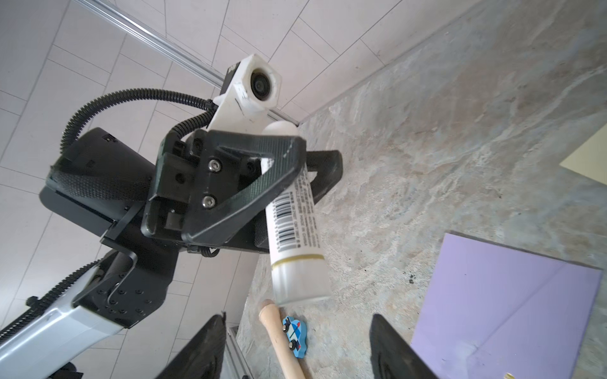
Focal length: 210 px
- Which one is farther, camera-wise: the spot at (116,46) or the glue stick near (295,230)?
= spot at (116,46)
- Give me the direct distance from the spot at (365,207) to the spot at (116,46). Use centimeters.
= 78.4
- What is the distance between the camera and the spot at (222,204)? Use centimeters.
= 11.1
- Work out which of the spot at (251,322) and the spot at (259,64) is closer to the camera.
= spot at (259,64)
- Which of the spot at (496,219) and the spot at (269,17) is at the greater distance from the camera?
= spot at (269,17)
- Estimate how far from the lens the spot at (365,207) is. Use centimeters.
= 39.4
